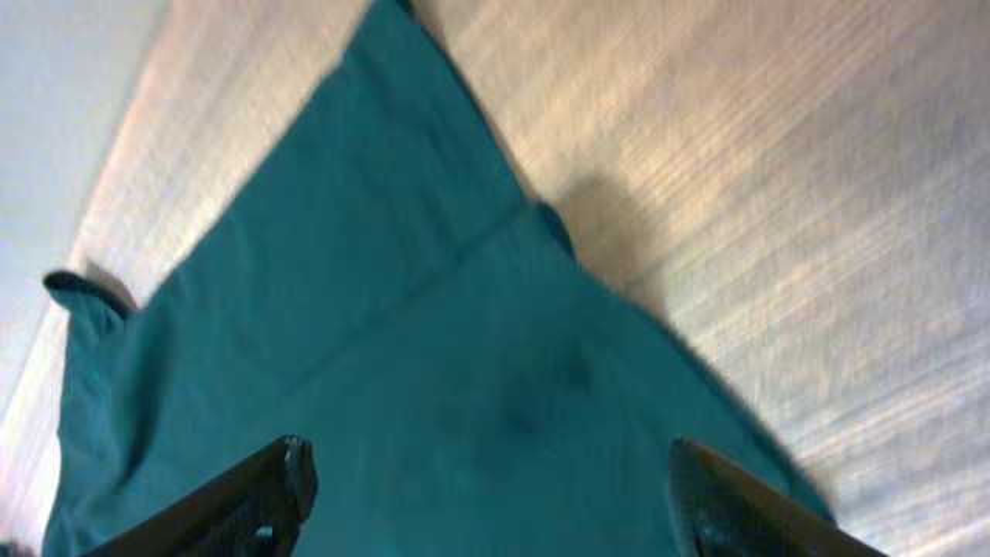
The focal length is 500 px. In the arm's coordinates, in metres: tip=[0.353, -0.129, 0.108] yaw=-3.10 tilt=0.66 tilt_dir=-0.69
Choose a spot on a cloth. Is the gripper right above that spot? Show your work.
Cloth: pixel (379, 319)
Spot straight below the gripper: (641, 365)
Offset right in the image ≈ -0.139 m
Offset up in the image ≈ 0.011 m
Image right, in the arm's axes = (cos(yaw), sin(yaw)) = (cos(-3.10), sin(-3.10)) = (-0.999, -0.042)
Image up, in the arm's axes = (-sin(yaw), cos(yaw)) = (0.042, -0.999)
Move = offset right × image right + offset up × image up = -0.139 × (-0.999, -0.042) + 0.011 × (0.042, -0.999) = (0.139, -0.005) m
Target = tip + move = (0.353, -0.129) + (0.139, -0.005) = (0.492, -0.134) m
Length of the move = √(0.139² + (-0.005)²) = 0.139 m
Lined up (within 0.02 m)? 0.139 ≥ 0.02, so no
